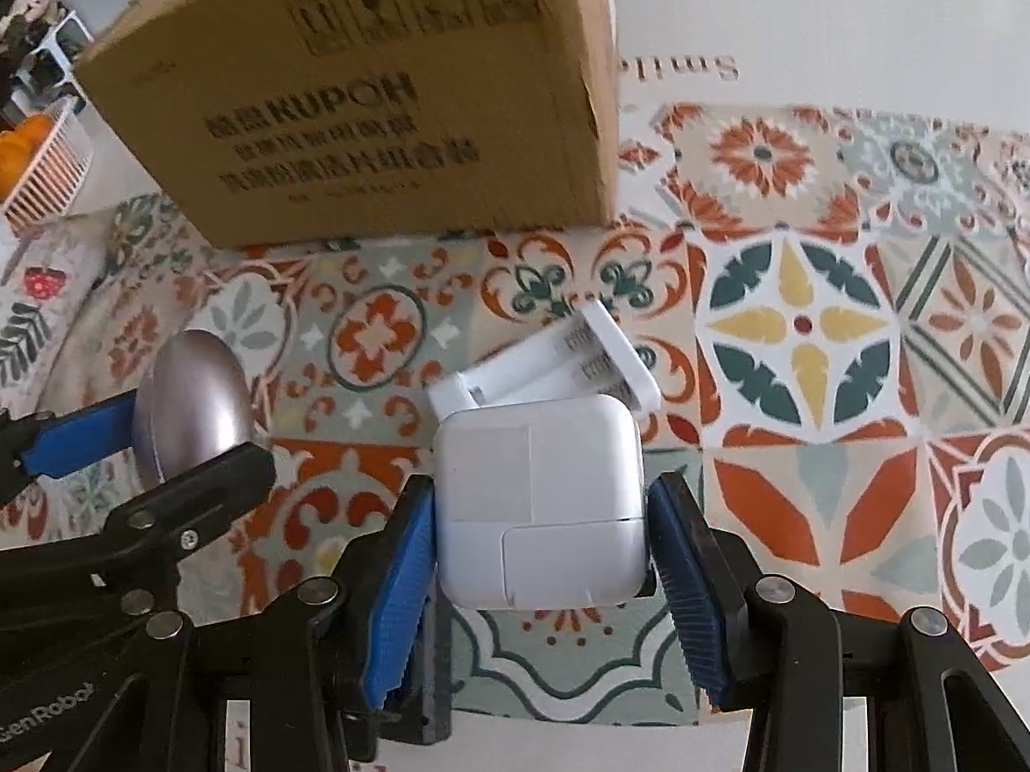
how wide the white square power adapter is? Round it.
=> 4 cm.
dist the white square power adapter @ (542, 506) to the box @ (391, 52)? Round it.
=> 15 cm.
Is the white square power adapter or is the box the farther one from the camera?
=> The box.
